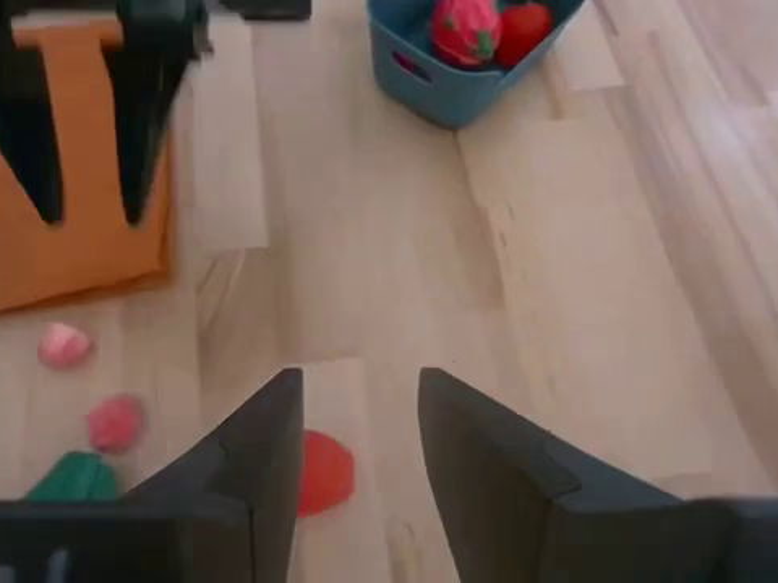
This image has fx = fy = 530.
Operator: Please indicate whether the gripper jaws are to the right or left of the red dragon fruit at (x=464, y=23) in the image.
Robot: left
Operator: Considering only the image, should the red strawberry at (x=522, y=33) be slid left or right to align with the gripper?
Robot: left
